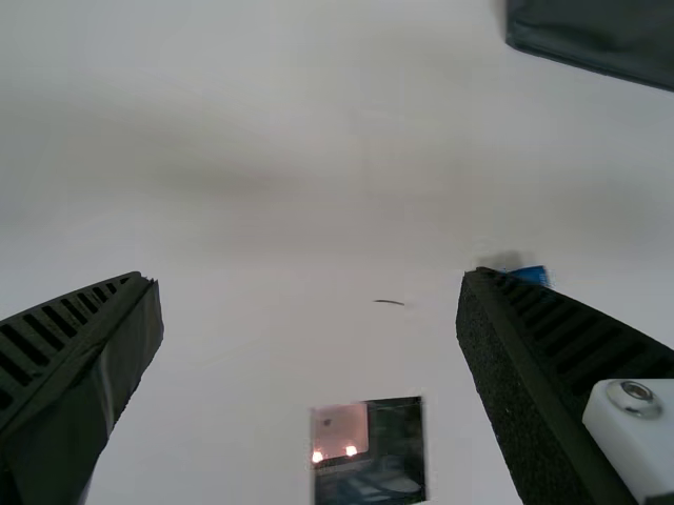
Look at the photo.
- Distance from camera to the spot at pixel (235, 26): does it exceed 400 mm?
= No.
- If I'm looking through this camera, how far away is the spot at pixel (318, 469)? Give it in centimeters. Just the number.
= 21.6
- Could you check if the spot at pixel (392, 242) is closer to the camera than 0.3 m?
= Yes.
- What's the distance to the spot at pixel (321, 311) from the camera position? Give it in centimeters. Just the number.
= 22.9
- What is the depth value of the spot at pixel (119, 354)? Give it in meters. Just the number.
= 0.089
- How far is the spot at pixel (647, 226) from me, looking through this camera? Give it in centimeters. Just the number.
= 34.5
